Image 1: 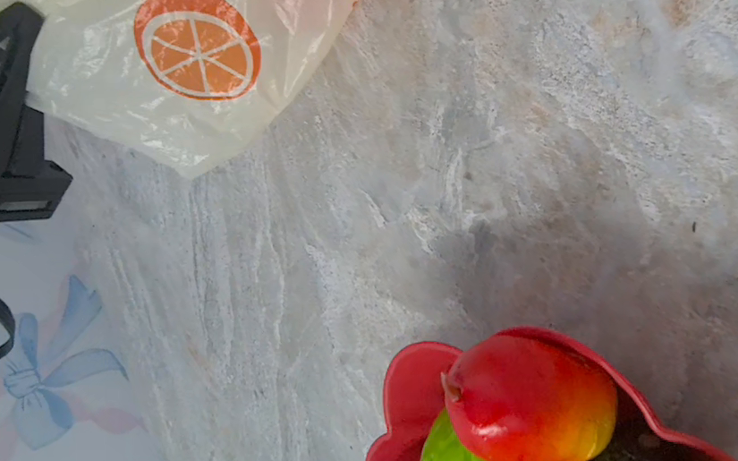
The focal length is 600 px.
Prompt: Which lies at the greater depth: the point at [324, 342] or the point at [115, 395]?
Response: It would be the point at [115, 395].

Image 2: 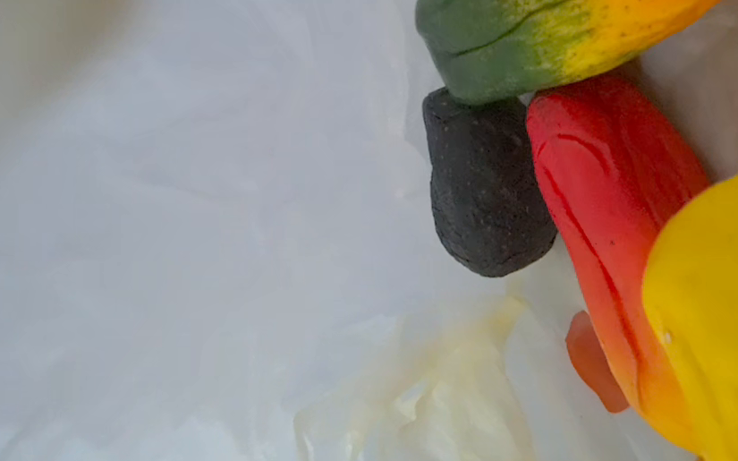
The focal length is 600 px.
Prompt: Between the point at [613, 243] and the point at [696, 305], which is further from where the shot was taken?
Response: The point at [613, 243].

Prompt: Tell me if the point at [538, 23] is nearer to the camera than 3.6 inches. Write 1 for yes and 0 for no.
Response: 0

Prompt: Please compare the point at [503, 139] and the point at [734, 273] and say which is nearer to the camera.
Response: The point at [734, 273] is closest.

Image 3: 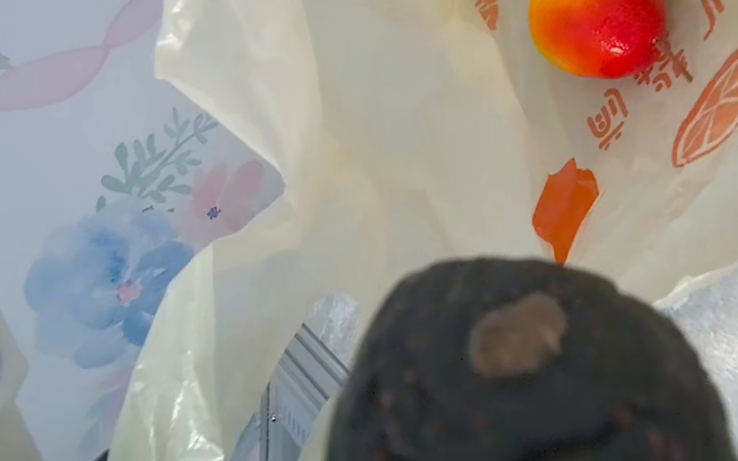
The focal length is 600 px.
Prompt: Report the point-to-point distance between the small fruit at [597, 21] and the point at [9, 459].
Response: Roughly 10.3 inches in a straight line.

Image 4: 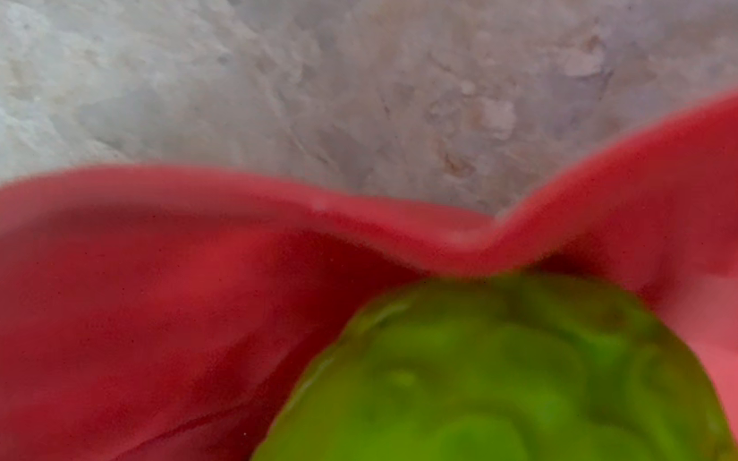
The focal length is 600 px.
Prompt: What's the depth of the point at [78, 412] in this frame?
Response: Maybe 3.9 inches.

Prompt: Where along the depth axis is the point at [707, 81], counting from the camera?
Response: 3.0 inches or so.

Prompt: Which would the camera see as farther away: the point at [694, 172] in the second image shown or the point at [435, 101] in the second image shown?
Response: Farther: the point at [435, 101] in the second image shown

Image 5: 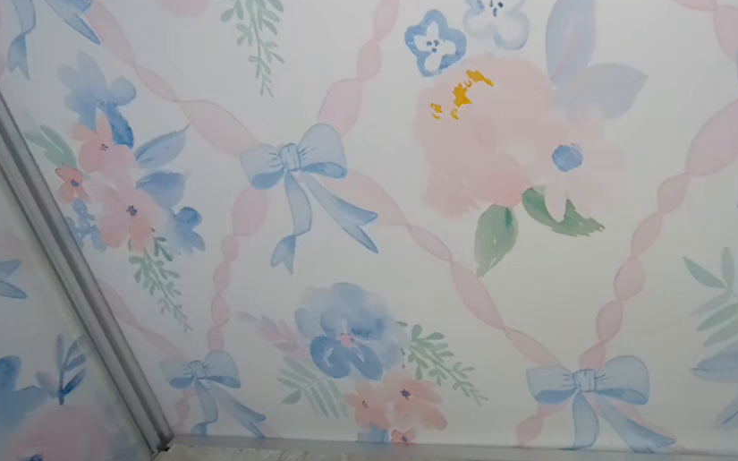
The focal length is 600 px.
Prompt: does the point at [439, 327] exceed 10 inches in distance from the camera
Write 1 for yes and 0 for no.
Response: 1

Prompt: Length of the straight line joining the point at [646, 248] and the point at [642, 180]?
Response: approx 2.8 inches

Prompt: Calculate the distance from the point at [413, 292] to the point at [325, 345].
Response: 6.4 inches

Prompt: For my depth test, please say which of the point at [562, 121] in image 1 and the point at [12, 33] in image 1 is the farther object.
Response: That's the point at [12, 33] in image 1.

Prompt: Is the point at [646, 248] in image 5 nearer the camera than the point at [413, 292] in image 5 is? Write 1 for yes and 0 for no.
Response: 1

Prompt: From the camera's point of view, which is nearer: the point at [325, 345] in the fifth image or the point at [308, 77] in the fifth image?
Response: Pretty sure it's the point at [308, 77] in the fifth image.

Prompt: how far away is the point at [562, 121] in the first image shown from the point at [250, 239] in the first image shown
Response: Just about 11.5 inches.

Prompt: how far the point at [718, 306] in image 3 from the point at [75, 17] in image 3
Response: roughly 20.6 inches

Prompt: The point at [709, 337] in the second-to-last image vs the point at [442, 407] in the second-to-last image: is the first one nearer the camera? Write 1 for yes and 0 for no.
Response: 0

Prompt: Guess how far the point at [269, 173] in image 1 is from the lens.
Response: 17.5 inches, roughly.

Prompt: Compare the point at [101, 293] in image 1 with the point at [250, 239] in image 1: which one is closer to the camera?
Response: The point at [250, 239] in image 1 is in front.

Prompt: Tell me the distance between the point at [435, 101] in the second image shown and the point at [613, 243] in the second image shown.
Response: It's about 4.4 inches.

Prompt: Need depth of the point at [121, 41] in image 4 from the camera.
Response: Depth: 4.4 inches.

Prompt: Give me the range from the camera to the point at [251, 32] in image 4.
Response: Around 4.0 inches.

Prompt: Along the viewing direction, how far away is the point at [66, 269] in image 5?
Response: I'd estimate 38.1 inches.

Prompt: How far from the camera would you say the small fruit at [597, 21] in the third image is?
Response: Roughly 9.7 inches.

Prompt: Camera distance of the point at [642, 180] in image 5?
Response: About 21.1 inches from the camera.

